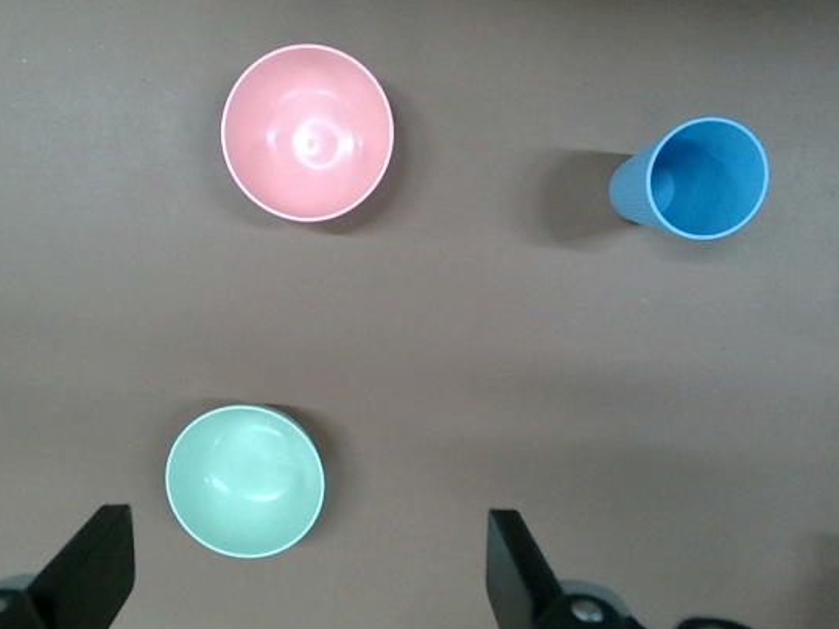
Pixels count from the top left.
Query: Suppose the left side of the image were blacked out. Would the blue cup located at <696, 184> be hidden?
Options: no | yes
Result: no
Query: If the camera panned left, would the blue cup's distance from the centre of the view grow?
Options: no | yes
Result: yes
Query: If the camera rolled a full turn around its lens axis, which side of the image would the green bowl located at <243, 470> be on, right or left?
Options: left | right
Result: left
